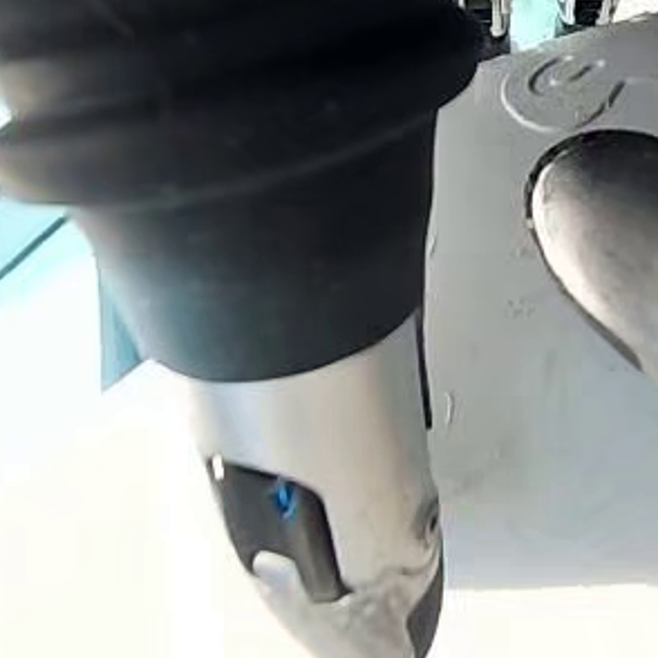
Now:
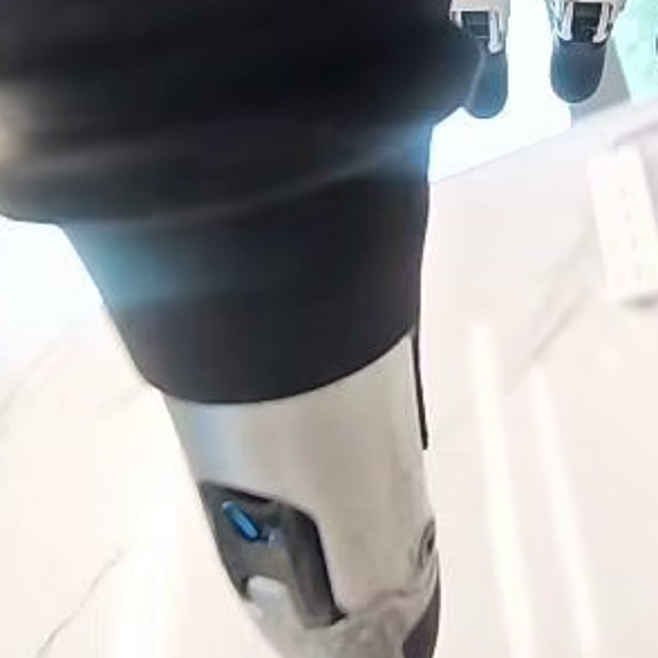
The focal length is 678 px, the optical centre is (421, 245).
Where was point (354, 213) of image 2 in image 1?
on the gripper
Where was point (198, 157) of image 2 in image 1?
on the gripper
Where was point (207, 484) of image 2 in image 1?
on the gripper
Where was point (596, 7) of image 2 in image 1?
on the gripper
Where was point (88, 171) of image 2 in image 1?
on the gripper
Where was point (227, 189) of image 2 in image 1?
on the gripper
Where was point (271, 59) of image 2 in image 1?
on the gripper
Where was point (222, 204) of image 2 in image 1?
on the gripper
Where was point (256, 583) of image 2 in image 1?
on the gripper
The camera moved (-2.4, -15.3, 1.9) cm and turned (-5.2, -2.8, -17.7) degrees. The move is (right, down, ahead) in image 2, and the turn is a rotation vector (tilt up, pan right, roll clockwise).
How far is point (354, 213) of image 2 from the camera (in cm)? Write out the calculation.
In image 1: it moves with the camera, so can't triangulate
Depth ~ 5.5 cm
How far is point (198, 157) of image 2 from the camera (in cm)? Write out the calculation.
In image 1: it moves with the camera, so can't triangulate
Depth ~ 4.9 cm
